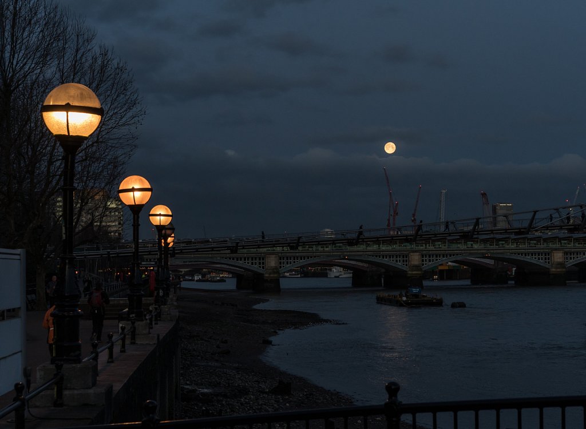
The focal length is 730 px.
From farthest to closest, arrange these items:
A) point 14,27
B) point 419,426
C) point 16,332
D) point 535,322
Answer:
point 535,322
point 14,27
point 419,426
point 16,332

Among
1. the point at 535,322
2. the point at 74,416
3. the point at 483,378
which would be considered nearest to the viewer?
the point at 74,416

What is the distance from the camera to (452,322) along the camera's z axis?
71.9 m

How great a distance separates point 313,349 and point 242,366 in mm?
13818

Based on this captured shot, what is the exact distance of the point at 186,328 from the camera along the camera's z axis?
5322 cm

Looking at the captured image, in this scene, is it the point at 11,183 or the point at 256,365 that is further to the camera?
the point at 256,365

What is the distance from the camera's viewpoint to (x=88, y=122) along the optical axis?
1029 centimetres

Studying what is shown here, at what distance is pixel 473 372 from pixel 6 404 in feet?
110

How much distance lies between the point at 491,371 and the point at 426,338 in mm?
16414

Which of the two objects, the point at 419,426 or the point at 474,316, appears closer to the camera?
the point at 419,426

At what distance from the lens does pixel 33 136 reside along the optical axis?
3475 centimetres

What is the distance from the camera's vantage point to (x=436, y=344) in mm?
54250

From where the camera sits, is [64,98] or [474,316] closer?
[64,98]

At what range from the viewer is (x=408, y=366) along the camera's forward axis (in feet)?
140

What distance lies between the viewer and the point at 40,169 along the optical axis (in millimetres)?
37312

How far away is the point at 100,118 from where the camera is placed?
1048 centimetres

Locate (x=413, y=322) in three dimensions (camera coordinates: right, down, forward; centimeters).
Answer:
(1189, 1065, 7175)

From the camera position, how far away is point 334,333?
61281mm

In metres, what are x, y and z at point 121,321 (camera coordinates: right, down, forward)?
(-4.78, 2.98, 20.20)

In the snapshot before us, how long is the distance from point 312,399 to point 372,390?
5.67m

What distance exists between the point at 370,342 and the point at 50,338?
42.2 m

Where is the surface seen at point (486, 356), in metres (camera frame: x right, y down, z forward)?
(12.78, 9.37, 48.09)

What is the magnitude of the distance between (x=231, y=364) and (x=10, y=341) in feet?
88.5
